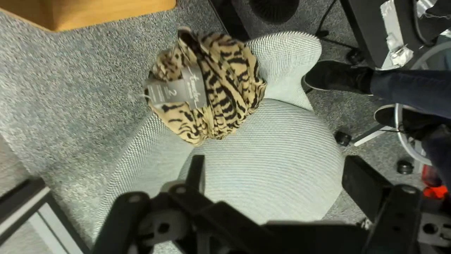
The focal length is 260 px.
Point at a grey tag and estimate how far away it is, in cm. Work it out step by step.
Pixel: (184, 90)
Opposite edges: (149, 98), (203, 84)
Size in pixels = √((203 - 149)² + (98 - 84)²) = 56 px
Actual size ≈ 5.3 cm
Distance from the camera = focal length × actual size / size in pixels = 260 × 5.3 / 56 = 24.6 cm
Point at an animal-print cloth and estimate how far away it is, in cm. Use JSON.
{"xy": [224, 58], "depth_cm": 24.5}
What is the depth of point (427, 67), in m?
1.03
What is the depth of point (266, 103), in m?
0.62
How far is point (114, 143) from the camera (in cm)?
105.3
